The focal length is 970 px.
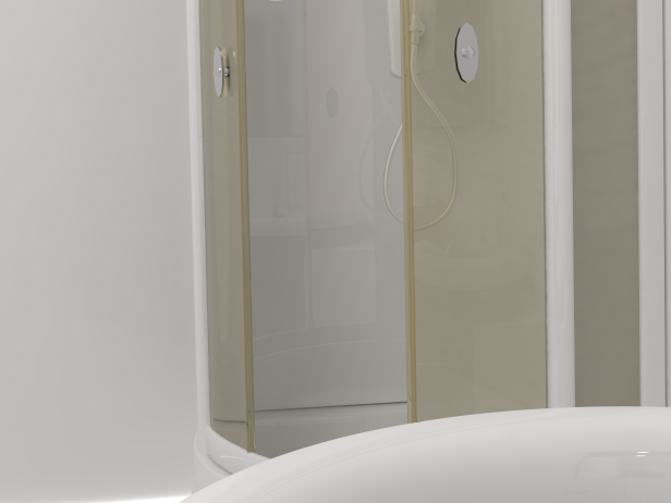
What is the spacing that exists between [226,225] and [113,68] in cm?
70

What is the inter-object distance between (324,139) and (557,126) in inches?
37.7

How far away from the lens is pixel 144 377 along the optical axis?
8.65 ft

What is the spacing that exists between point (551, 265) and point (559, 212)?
10 centimetres

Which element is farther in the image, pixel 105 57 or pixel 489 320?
pixel 105 57

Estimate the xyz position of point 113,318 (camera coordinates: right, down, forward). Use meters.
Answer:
(-0.59, 0.18, 2.61)

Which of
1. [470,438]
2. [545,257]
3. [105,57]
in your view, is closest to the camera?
[470,438]

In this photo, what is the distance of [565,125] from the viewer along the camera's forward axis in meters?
1.77

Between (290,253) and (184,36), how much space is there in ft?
2.13

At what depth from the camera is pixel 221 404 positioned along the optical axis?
2197mm

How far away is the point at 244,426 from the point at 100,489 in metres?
0.74

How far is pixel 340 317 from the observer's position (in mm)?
2674

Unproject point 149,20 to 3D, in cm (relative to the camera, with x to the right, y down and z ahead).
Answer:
(-49, -62, 254)

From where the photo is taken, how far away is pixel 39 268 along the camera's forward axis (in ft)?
8.42

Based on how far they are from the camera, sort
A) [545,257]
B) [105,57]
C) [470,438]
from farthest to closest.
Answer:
[105,57]
[545,257]
[470,438]

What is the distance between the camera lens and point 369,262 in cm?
267

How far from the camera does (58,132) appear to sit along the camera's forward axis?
254 cm

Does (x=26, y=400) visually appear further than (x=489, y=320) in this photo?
Yes

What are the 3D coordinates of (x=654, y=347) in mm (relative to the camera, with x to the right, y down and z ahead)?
(619, 187, 1888)

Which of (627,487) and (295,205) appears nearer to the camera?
(627,487)

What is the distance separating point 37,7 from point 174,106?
0.44m

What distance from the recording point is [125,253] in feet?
8.52

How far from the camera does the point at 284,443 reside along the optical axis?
8.60 ft
